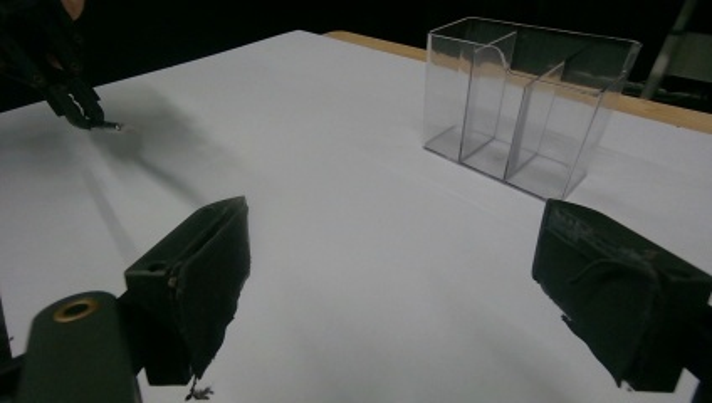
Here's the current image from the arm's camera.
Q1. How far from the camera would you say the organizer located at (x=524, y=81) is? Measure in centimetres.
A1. 24 centimetres

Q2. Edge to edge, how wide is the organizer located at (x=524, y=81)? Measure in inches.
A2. 5 inches

